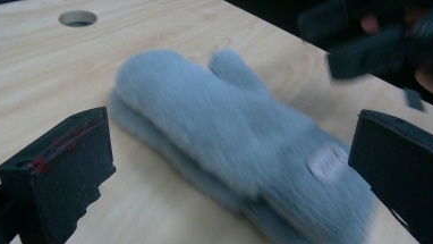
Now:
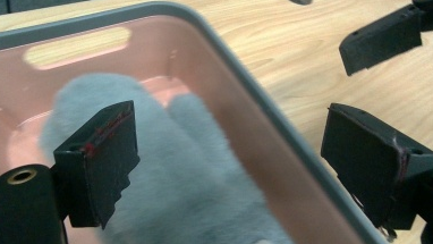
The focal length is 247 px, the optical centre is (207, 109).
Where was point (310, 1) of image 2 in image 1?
[94, 21]
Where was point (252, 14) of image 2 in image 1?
out of view
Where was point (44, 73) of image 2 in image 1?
out of view
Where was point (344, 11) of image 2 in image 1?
[135, 26]
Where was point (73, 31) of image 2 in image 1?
out of view
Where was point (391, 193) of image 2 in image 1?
on the gripper
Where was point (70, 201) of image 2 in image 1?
on the gripper
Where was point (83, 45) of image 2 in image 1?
out of view
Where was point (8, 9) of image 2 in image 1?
out of view
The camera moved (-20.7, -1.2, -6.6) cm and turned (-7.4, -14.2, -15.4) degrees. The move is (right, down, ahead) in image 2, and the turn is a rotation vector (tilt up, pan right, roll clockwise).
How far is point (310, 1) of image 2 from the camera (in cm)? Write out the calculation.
In image 1: (94, 21)
Lens distortion: small
Corrected for the turn = (94, 21) rotated by (7.4, 14.2, 15.4) degrees = (187, -28)
Disparity in x = 187 − 310 = -123 px
Pixels from centre = 187 − 207 = -20 px
Depth = (focal length × move right − pixels from centre × move ahead) ÷ disparity = (247 × (-20.7) − (-20) × (-6.6)) ÷ (-123) = (-5112.9 − 132) ÷ (-123) = -5244.9 ÷ (-123) = 42.6 cm
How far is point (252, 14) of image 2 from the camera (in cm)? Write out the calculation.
In image 1: out of view, so can't triangulate
Depth by eye ≈ 37.4 cm
